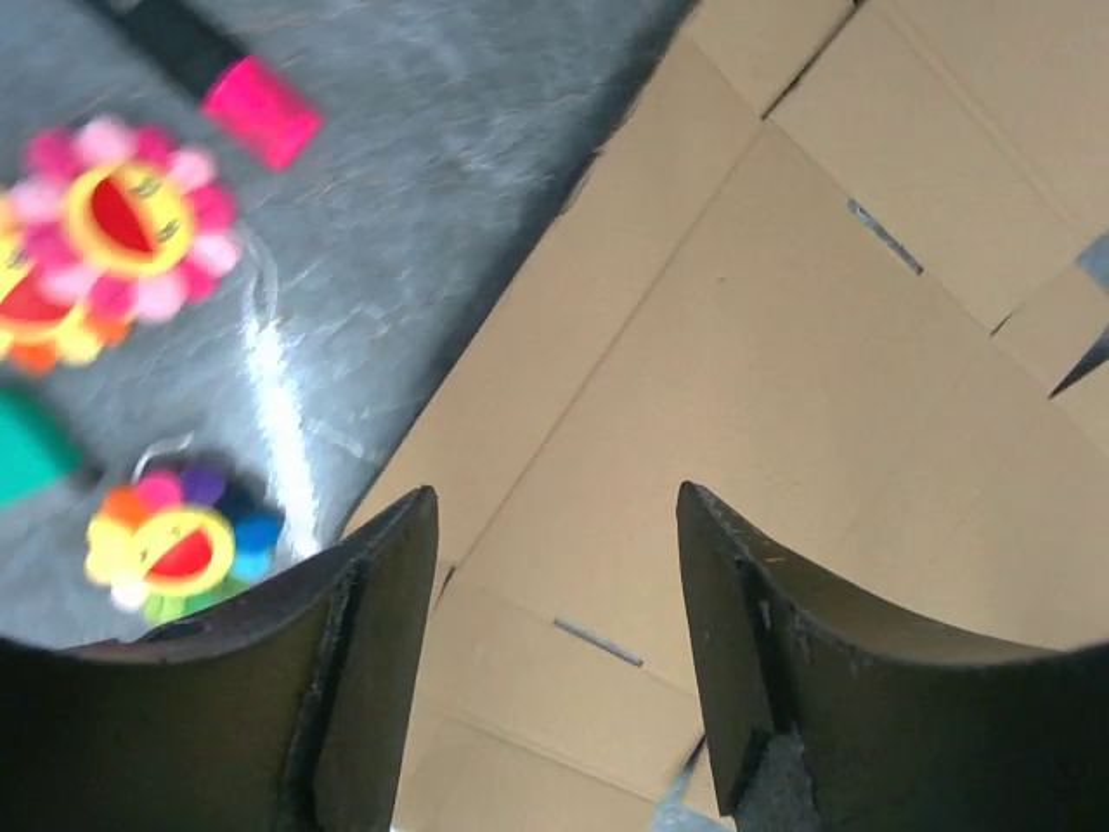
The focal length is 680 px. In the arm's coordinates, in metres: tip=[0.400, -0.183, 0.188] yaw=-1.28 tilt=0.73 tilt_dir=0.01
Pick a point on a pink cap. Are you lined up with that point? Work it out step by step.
Pink cap: pixel (248, 103)
Spot straight below the gripper: (470, 394)
Error right in the image ≈ -0.081 m
Error up in the image ≈ 0.115 m
Image right, in the arm's axes = (cos(yaw), sin(yaw)) = (cos(-1.28), sin(-1.28)) = (0.287, -0.958)
Image up, in the arm's axes = (-sin(yaw), cos(yaw)) = (0.958, 0.287)
Move = error right × image right + error up × image up = -0.081 × (0.287, -0.958) + 0.115 × (0.958, 0.287) = (0.087, 0.111) m
New position = tip + move = (0.400, -0.183) + (0.087, 0.111) = (0.487, -0.072) m
Length of the move = √(0.087² + 0.111²) = 0.141 m
Lined up (within 0.02 m)? 0.141 ≥ 0.02, so no
